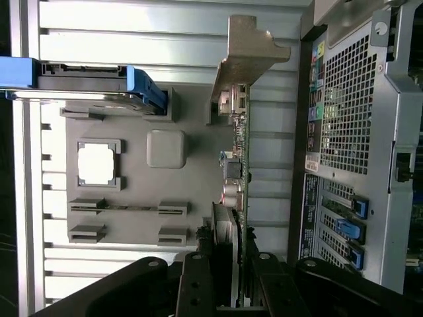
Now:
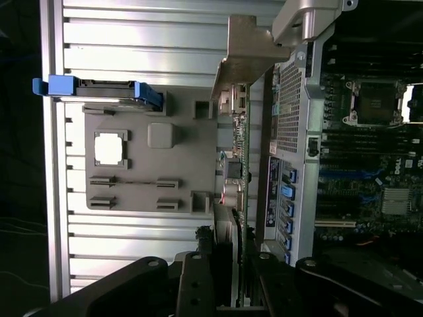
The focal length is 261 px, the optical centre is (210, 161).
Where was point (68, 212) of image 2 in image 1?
[44, 245]
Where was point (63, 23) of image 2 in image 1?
[39, 2]
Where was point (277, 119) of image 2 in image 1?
[321, 126]
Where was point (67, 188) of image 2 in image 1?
[44, 214]
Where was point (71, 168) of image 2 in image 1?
[49, 188]
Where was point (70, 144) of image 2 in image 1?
[48, 157]
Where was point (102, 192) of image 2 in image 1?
[88, 220]
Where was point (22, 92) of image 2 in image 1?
hidden
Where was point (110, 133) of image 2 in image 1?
[97, 143]
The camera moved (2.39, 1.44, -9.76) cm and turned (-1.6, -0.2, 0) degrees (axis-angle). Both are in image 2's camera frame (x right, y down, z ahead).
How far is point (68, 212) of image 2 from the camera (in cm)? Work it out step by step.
Match in image 1: (44, 245)
Lens distortion: small
Without the rotation = (44, 245) rotated by (1.6, 0.2, 0) degrees = (47, 237)
Shift in y = 237 - 212 = 25 px
Pixels from centre = 237 - 161 = 76 px
Depth = (focal length * move down - pixels from centre * move ahead) / shift = (261 * 1.44 - 76 * (-9.76)) / 25 = (375.84 - (-741.76)) / 25 = 1117.6 / 25 = 44.7 cm
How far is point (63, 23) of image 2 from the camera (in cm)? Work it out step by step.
Match in image 1: (39, 2)
Lens distortion: small
Without the rotation = (39, 2) rotated by (1.6, 0.2, 0) degrees = (37, -8)
Shift in y = -8 - 23 = -31 px
Pixels from centre = -8 - 161 = -169 px
Depth = (focal length * move down - pixels from centre * move ahead) / shift = (261 * 1.44 - (-169) * (-9.76)) / (-31) = (375.84 - 1649.44) / (-31) = -1273.6 / (-31) = 41.1 cm
